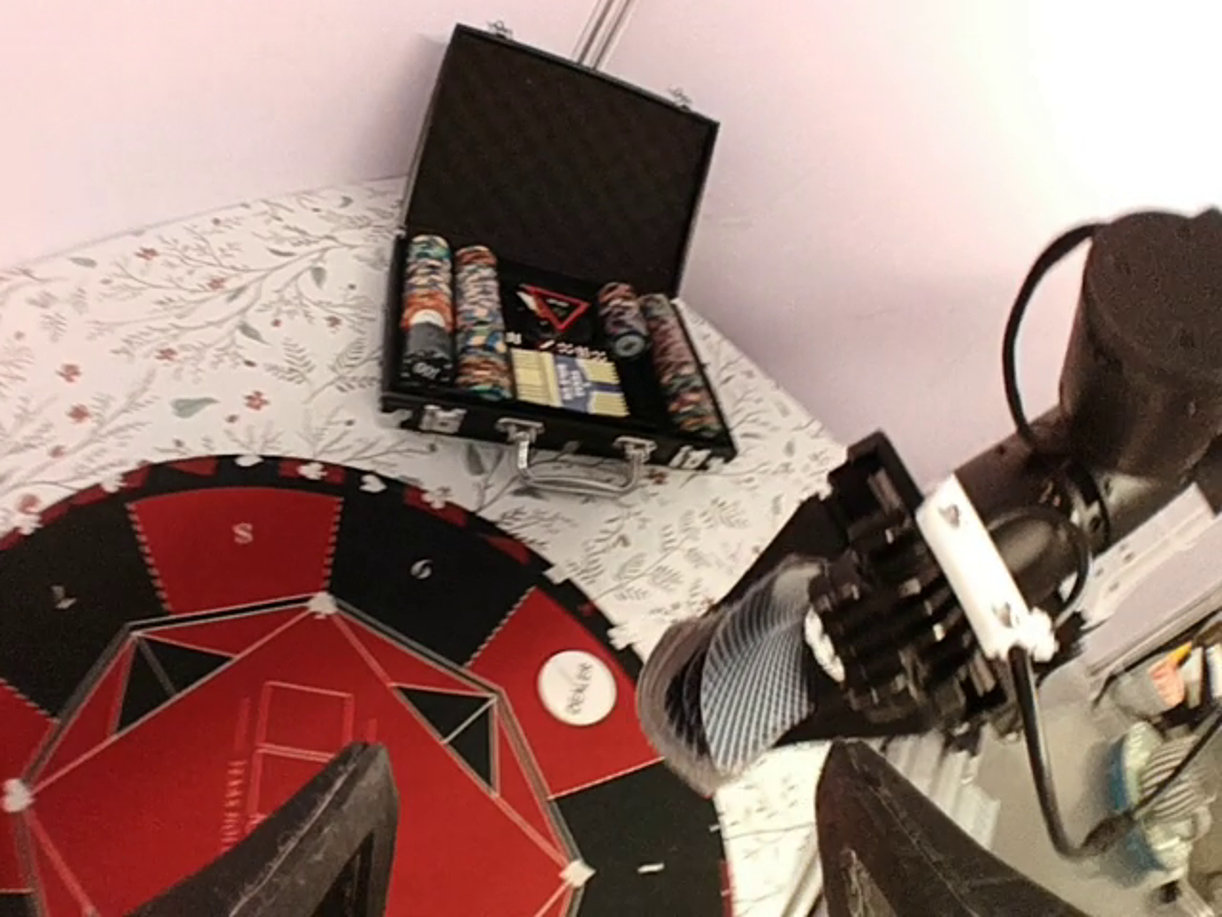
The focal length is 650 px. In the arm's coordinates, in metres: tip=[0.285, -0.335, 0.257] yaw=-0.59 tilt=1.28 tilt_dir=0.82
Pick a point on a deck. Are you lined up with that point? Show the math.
Deck: pixel (755, 669)
Going straight down, the gripper lands at: (369, 888)
Gap right in the image ≈ 0.063 m
Gap up in the image ≈ 0.048 m
Image right, in the arm's axes = (cos(yaw), sin(yaw)) = (cos(-0.59), sin(-0.59)) = (0.831, -0.556)
Image up, in the arm's axes = (-sin(yaw), cos(yaw)) = (0.556, 0.831)
Move = gap right × image right + gap up × image up = 0.063 × (0.831, -0.556) + 0.048 × (0.556, 0.831) = (0.079, 0.005) m
Target = tip + move = (0.285, -0.335) + (0.079, 0.005) = (0.364, -0.330) m
Length of the move = √(0.079² + 0.005²) = 0.079 m
Lined up (within 0.02 m)? 0.079 ≥ 0.02, so no
